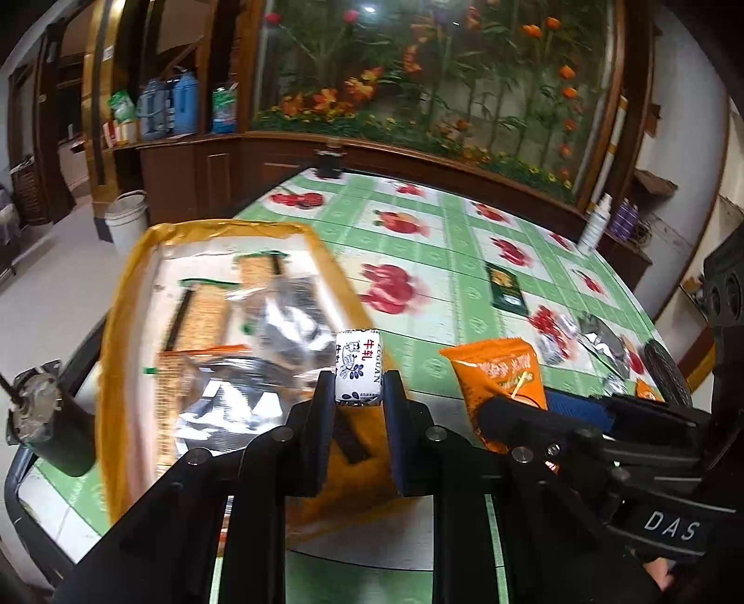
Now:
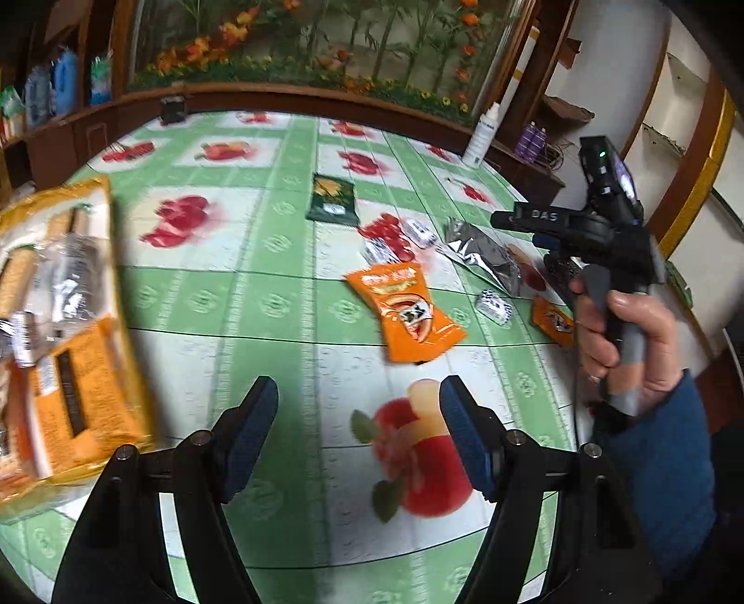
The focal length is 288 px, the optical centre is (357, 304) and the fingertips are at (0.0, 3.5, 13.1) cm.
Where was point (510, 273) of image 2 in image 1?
[623, 360]
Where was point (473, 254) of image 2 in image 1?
[603, 345]
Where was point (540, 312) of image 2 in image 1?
[640, 391]
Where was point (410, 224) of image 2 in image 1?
[562, 318]
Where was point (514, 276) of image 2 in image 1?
[625, 362]
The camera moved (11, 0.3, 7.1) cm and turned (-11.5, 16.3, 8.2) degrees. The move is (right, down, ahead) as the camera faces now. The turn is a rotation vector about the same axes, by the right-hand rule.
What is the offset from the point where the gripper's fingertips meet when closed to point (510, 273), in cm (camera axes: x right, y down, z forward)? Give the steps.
Same point in image 1: (623, 360)
Lens distortion: too large to triangulate
Depth by eye ≈ 27.7 cm
Right of the camera ≈ 16.4 cm
Down from the camera ≈ -3.4 cm
From the fingertips = (right, down, depth) - fingertips = (16.4, -3.4, 27.7) - (0.0, 3.5, 13.1) = (16.4, -6.9, 14.6) cm
Between the fingers? no
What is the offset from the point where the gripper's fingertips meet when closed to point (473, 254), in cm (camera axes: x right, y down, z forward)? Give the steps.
Same point in image 1: (603, 345)
Lens distortion: too large to triangulate
Depth by eye ≈ 27.1 cm
Right of the camera ≈ 11.6 cm
Down from the camera ≈ -5.1 cm
From the fingertips = (right, down, depth) - fingertips = (11.6, -5.1, 27.1) - (0.0, 3.5, 13.1) = (11.6, -8.6, 14.0) cm
Between the fingers? no
